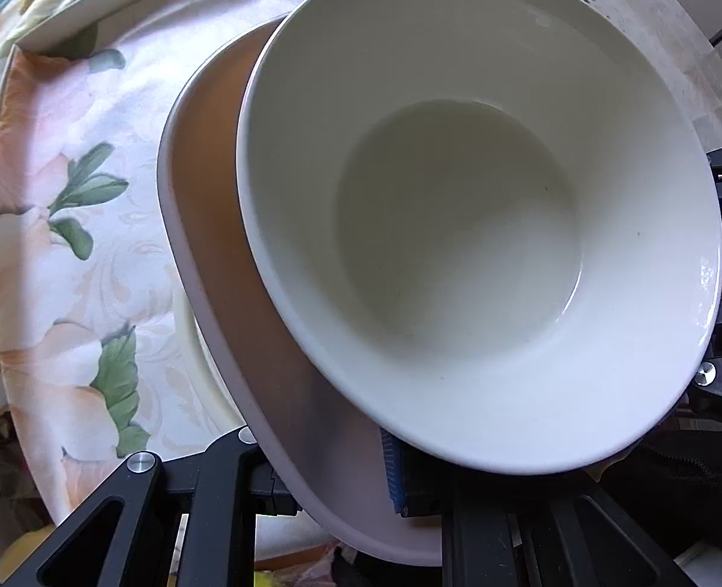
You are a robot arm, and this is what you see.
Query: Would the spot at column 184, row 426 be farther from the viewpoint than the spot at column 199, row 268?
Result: Yes.
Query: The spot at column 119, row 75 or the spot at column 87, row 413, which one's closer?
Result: The spot at column 87, row 413.
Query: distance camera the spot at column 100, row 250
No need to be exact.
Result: 17 centimeters.
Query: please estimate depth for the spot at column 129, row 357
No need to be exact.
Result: 16 centimeters.
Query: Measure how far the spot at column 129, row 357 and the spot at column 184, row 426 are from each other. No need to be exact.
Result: 4 centimeters.
